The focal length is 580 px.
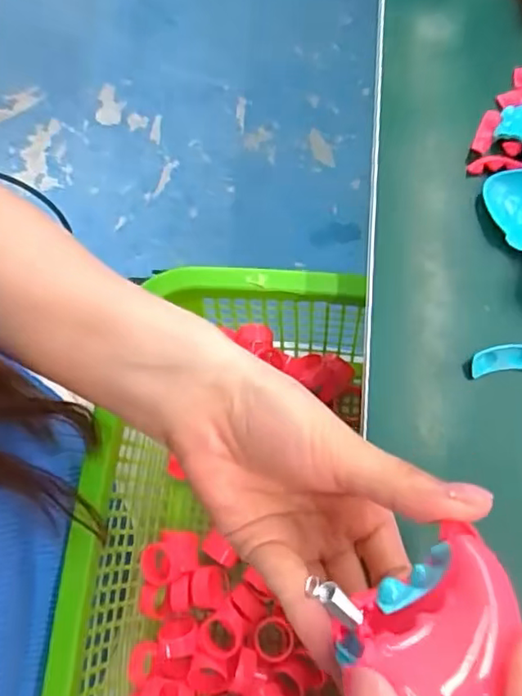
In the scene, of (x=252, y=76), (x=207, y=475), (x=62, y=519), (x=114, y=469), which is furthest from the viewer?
(x=252, y=76)

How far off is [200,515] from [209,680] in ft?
0.335

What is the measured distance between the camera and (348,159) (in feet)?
3.718

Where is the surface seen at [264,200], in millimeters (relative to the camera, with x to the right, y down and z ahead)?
(8, -293, 1155)

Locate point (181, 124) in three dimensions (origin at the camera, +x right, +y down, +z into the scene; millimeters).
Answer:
(-157, -444, 1157)

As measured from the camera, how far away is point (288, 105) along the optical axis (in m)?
1.172

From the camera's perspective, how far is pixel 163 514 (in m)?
0.410

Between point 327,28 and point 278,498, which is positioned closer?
point 278,498

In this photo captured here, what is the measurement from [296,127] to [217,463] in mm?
1055

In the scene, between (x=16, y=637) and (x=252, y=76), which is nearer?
(x=16, y=637)

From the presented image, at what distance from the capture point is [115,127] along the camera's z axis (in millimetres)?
1162

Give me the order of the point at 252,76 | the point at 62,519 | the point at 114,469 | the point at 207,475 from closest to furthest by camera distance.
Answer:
1. the point at 207,475
2. the point at 62,519
3. the point at 114,469
4. the point at 252,76

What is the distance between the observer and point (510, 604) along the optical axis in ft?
0.524

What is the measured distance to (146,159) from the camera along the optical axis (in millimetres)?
1162

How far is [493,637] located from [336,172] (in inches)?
42.21

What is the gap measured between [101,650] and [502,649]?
264mm

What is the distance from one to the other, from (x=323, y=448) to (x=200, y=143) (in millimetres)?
1053

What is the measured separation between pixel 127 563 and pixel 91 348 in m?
0.175

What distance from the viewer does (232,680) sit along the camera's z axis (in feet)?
1.183

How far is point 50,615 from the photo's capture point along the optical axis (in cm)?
31.3

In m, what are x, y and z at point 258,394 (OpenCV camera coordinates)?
(-0.001, 0.017, 0.218)

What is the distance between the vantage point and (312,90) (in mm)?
1181

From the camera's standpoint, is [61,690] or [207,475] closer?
[207,475]
